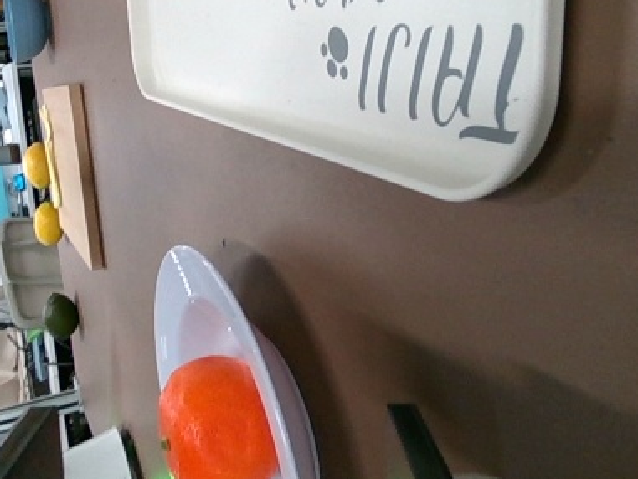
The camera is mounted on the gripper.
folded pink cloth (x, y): not in the image
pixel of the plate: (183, 292)
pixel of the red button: not in this picture
